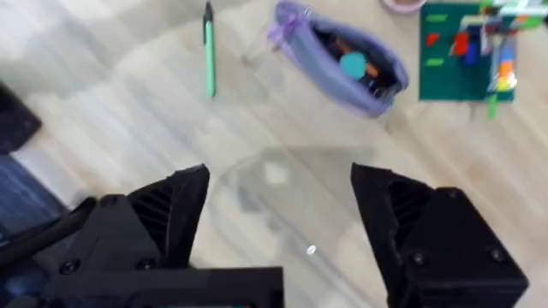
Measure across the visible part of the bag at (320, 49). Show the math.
Actual span ≈ 20.6 cm
Opposite edges: (275, 27), (401, 90)
Span in the image = √((401 - 275)² + (90 - 27)²) = 141 px
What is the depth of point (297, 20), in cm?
39.9
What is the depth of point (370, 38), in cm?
39.7
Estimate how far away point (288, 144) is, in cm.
50.4
